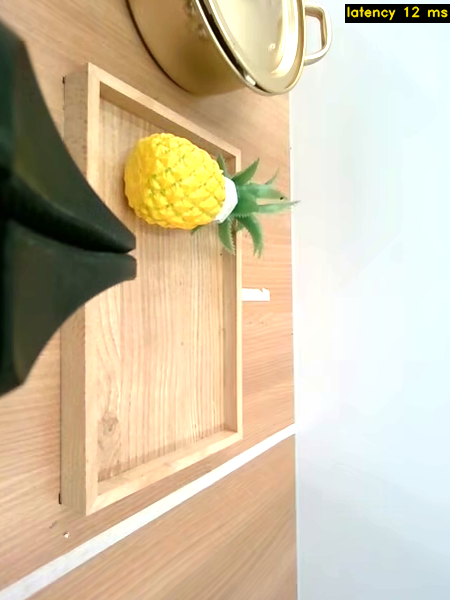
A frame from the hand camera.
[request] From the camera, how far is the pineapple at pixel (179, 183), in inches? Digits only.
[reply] 9.0
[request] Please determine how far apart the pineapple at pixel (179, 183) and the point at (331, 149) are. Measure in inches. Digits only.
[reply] 11.6
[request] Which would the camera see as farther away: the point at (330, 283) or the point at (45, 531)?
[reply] point at (330, 283)
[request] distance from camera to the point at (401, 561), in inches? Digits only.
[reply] 16.0
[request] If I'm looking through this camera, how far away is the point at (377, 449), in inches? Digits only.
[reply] 16.7
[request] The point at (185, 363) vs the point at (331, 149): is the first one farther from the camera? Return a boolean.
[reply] false
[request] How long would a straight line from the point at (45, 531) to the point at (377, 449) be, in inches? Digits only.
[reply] 13.4
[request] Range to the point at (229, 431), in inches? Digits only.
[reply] 13.4
